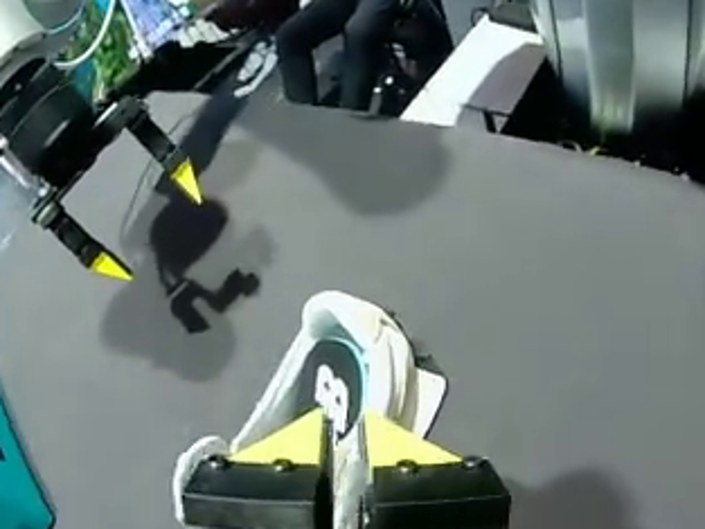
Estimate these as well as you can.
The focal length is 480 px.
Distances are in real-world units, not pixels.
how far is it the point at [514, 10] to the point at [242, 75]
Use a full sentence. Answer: The distance separating the point at [514, 10] and the point at [242, 75] is roughly 202.3 cm.
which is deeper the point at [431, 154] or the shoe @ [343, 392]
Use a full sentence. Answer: Between the point at [431, 154] and the shoe @ [343, 392], the more distant from the lens is the point at [431, 154].
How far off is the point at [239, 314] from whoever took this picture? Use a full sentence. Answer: Looking through the camera, the point at [239, 314] is about 46.7 cm away.
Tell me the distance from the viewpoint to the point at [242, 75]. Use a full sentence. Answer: The camera's distance to the point at [242, 75] comes out to 264.0 cm.
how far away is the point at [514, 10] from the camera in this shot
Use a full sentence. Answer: The camera is separated from the point at [514, 10] by 99.2 cm.
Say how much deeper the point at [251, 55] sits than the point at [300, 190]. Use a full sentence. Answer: Compared with the point at [300, 190], the point at [251, 55] is farther from the lens by 221.8 cm.
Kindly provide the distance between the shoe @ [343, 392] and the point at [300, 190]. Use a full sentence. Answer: distance from the shoe @ [343, 392] to the point at [300, 190] is roughly 30.7 cm
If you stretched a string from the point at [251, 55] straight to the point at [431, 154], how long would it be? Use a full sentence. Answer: From the point at [251, 55] to the point at [431, 154] it is 266.2 cm.
